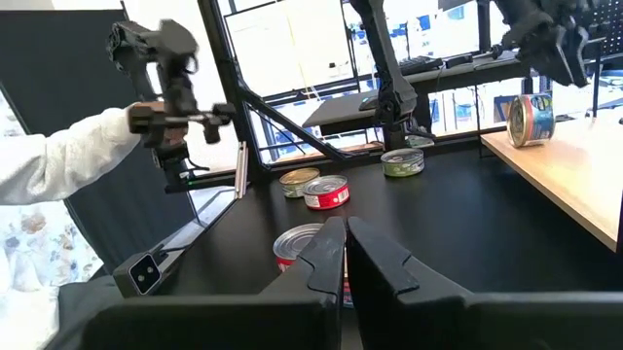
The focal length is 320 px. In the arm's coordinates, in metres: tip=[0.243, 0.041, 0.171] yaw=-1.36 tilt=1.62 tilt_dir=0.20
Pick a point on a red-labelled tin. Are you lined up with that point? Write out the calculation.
Red-labelled tin: pixel (325, 191)
Spot straight below the gripper: below the image
Error right in the image ~ -0.027 m
Error up in the image ~ 0.425 m
Image right, in the arm's axes = (cos(yaw), sin(yaw)) = (cos(-1.36), sin(-1.36)) = (0.209, -0.978)
Image up, in the arm's axes = (-sin(yaw), cos(yaw)) = (0.978, 0.209)
Move = error right * image right + error up * image up = -0.027 * (0.209, -0.978) + 0.425 * (0.978, 0.209) = (0.410, 0.115) m
Target = tip + move = (0.243, 0.041) + (0.410, 0.115) = (0.653, 0.156) m
Length of the move = sqrt(0.410**2 + 0.115**2) = 0.426 m
Lined up (within 0.02 m)? 0.426 >= 0.02, so no
